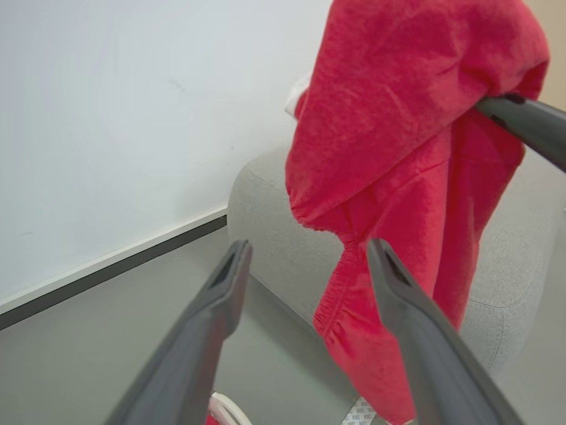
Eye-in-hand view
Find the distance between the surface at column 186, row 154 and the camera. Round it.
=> 0.75 m.
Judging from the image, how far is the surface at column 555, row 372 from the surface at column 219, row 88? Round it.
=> 0.98 m.
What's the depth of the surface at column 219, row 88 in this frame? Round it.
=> 0.73 m.
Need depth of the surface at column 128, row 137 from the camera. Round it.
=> 0.64 m.
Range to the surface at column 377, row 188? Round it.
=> 0.15 m.
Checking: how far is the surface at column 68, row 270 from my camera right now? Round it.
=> 0.66 m.
